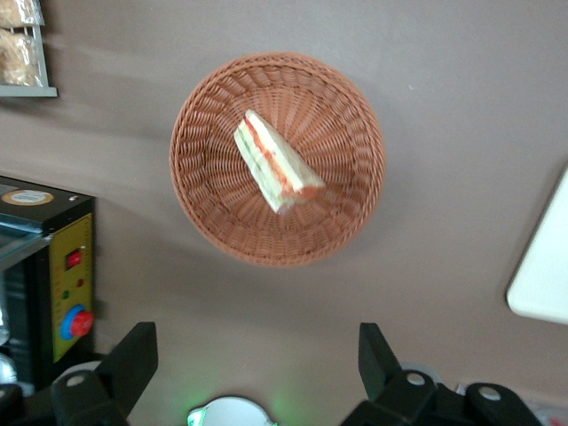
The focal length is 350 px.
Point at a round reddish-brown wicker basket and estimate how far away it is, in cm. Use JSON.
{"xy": [337, 204], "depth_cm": 51.9}
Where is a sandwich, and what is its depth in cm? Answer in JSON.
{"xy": [274, 164], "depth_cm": 42.0}
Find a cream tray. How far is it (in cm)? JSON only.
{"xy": [547, 276], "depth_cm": 54.6}
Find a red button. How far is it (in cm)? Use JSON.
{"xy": [74, 259], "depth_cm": 53.3}
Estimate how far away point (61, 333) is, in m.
0.54
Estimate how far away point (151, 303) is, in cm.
63.0
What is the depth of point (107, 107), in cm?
51.2
